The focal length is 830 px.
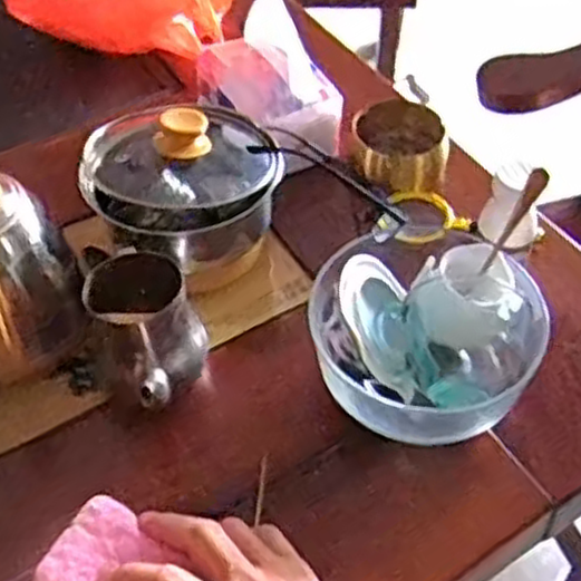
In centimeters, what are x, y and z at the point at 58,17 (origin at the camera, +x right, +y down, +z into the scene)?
(-26.0, -30.8, 93.3)

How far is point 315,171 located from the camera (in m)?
0.781

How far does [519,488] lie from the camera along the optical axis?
61.7 centimetres

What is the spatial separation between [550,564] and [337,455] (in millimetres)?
627

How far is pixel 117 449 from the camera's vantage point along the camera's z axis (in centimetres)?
68.6

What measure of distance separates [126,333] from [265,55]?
0.323 metres

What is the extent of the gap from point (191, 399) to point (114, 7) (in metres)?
0.484

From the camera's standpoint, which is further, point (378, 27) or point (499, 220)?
point (378, 27)

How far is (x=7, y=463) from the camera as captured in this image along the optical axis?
66.4 centimetres

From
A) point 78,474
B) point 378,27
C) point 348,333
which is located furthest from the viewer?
point 378,27

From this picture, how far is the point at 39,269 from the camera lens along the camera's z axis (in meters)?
0.651

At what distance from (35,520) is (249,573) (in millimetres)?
220

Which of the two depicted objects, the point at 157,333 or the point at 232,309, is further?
the point at 232,309

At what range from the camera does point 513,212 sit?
654 millimetres

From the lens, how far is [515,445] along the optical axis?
0.629m

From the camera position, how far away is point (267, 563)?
1.740 ft

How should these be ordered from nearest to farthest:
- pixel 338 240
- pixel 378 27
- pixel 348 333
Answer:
1. pixel 348 333
2. pixel 338 240
3. pixel 378 27

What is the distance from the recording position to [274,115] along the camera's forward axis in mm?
755

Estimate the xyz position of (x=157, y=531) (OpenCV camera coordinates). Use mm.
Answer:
(-80, 146, 541)

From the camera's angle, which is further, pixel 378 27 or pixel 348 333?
pixel 378 27

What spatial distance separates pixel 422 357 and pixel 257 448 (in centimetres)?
16.5

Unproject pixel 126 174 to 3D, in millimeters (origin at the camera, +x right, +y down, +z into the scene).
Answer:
(-145, -104, 747)

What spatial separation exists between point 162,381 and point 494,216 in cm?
30.1
